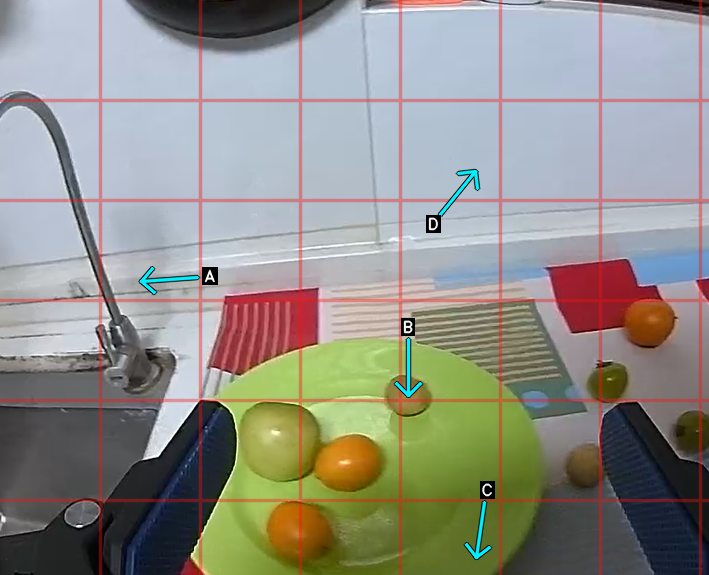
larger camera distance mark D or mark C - Mark D
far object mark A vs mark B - Mark A
